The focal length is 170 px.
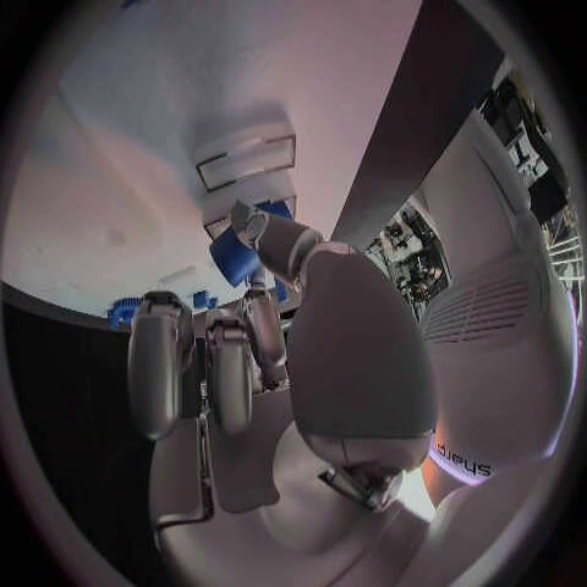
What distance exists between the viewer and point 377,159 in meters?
0.121

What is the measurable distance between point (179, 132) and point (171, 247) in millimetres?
97

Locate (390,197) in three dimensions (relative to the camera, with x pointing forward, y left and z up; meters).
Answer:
(0.182, -0.136, 0.103)

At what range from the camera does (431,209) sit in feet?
0.754

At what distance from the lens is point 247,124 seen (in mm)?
71

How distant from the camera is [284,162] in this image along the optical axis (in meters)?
0.089

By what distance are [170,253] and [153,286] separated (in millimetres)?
72

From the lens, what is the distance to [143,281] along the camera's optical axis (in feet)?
0.504

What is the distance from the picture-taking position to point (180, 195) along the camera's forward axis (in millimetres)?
93

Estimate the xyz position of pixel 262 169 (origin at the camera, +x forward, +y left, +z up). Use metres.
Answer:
(0.090, 0.017, 0.062)

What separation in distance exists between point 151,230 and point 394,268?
3.010 m

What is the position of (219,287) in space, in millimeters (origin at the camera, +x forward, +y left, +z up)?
(248, 112, 7)

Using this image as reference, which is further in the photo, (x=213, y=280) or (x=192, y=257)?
(x=213, y=280)

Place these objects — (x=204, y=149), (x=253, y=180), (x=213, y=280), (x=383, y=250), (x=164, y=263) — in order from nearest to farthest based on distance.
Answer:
(x=204, y=149) → (x=253, y=180) → (x=164, y=263) → (x=213, y=280) → (x=383, y=250)

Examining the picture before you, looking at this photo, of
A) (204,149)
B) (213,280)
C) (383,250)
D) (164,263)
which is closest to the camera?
(204,149)

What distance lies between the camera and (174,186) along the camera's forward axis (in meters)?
0.085

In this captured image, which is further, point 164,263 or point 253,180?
point 164,263

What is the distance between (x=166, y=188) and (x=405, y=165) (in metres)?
0.221

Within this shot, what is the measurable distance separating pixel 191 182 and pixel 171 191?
0.59 inches

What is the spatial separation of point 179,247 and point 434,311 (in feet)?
1.125

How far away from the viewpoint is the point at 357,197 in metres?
0.167

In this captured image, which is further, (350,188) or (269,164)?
(350,188)

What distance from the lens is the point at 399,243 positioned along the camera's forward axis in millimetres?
2305
